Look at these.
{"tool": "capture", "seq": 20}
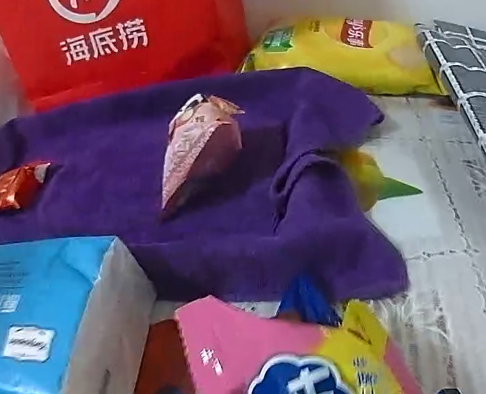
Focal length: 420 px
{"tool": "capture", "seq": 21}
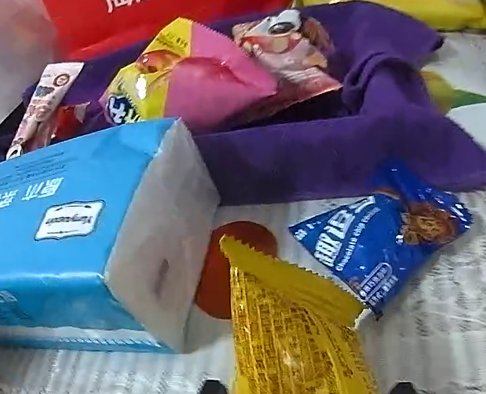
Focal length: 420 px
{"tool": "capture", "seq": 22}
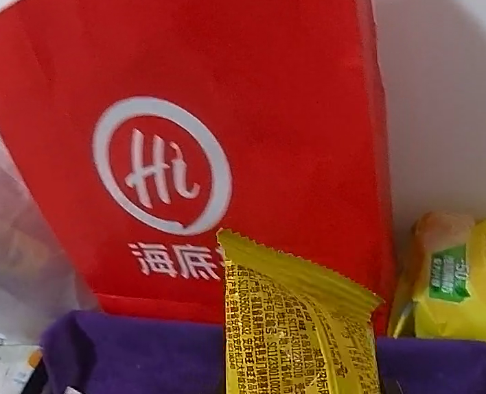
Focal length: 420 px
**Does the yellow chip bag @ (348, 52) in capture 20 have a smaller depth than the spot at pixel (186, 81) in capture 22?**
no

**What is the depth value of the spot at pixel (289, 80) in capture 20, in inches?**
13.7in

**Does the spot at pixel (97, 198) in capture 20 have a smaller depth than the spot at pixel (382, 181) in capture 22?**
no

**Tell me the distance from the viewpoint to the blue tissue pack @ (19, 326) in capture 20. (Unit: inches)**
6.4in

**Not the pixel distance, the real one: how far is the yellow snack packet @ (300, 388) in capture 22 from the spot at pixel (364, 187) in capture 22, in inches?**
4.7in

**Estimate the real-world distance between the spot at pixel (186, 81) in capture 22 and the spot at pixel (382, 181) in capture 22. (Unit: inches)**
4.1in

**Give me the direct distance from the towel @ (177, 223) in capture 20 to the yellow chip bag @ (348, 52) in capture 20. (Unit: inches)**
8.7in

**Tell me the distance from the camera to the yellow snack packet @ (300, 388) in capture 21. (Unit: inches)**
3.5in

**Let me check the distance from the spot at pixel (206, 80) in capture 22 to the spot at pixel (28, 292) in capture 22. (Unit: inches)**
9.9in

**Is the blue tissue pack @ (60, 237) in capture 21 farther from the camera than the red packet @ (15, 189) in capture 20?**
no

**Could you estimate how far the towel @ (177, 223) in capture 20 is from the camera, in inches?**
10.7in

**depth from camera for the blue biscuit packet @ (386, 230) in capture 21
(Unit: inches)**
6.1in

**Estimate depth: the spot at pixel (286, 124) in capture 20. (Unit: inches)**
13.0in

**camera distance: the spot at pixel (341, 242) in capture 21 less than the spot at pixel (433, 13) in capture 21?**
yes

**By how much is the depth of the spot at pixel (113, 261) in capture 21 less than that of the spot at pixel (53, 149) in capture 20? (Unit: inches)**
11.1in

